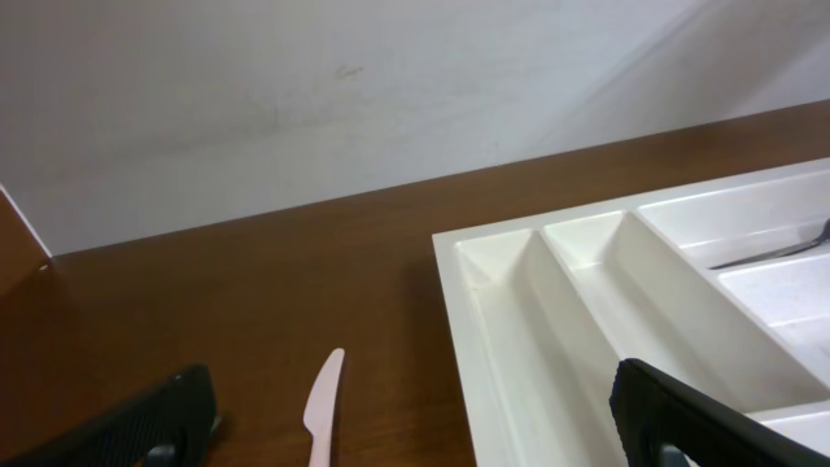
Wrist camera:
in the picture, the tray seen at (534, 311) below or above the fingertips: above
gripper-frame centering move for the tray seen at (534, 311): 10 cm right, 14 cm down
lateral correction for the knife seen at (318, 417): 7 cm left
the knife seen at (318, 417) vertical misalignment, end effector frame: 18 cm down
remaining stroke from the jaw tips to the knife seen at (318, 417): 14 cm
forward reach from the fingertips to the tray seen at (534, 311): 21 cm
